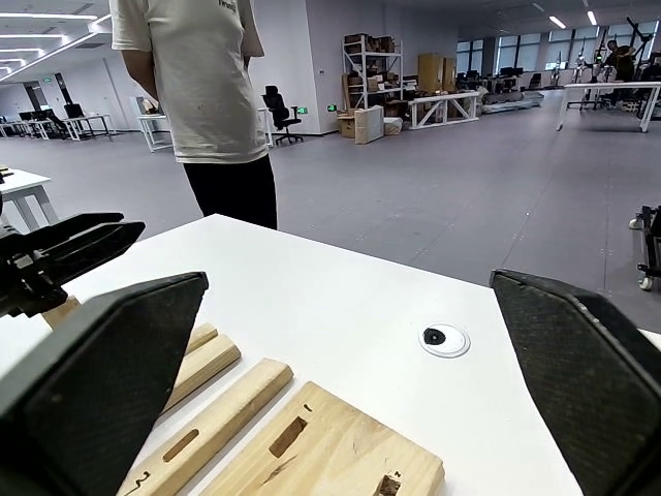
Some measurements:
depth at the board located at <332, 460>: 236 mm
viewer distance to the spot at pixel <468, 301>: 417 mm
the spot at pixel <245, 440> camera distance: 284 mm
distant one of the spot at pixel <539, 380>, the spot at pixel <346, 399>: the spot at pixel <346, 399>
depth to the spot at pixel <610, 462>: 54 mm
